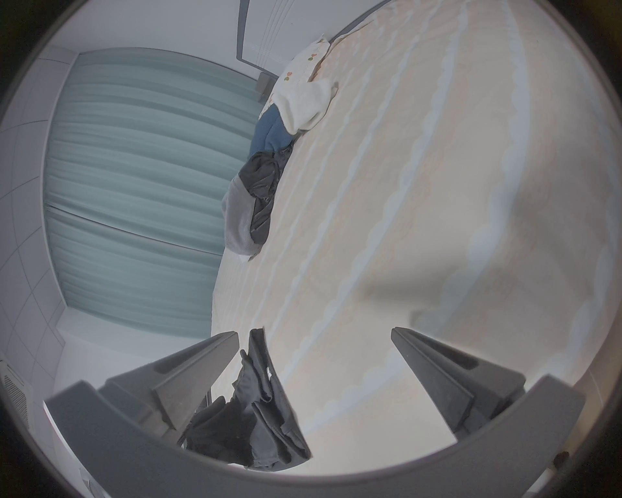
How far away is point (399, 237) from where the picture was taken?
0.12 m

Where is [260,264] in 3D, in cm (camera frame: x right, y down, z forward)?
(-11.8, 3.4, 38.4)

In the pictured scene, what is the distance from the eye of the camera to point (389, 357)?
10.0 cm

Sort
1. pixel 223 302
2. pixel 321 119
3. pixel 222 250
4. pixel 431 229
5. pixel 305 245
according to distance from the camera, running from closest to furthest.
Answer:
pixel 431 229 < pixel 305 245 < pixel 321 119 < pixel 223 302 < pixel 222 250

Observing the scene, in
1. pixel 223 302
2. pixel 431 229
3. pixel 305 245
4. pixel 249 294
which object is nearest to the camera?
pixel 431 229

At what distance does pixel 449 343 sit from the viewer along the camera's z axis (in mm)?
72

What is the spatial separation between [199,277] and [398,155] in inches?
83.20

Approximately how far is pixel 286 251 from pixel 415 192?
0.21m

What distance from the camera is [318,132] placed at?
294 millimetres

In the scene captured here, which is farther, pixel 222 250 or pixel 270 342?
pixel 222 250

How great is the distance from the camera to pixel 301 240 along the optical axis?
246 mm

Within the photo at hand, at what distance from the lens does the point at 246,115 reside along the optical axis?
1.15m

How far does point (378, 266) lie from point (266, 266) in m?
0.26

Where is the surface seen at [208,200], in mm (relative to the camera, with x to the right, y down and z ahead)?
(-947, -456, 1372)

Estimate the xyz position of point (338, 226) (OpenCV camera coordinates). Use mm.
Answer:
(30, -26, 184)

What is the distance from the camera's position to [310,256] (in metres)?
0.21

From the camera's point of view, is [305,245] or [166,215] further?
[166,215]

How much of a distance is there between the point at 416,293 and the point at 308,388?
157 mm

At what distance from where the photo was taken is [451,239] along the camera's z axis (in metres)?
0.09

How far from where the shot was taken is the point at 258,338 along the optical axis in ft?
0.91

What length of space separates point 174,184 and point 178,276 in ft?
3.33

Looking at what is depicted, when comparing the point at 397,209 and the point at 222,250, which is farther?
the point at 222,250

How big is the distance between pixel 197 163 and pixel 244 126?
512mm
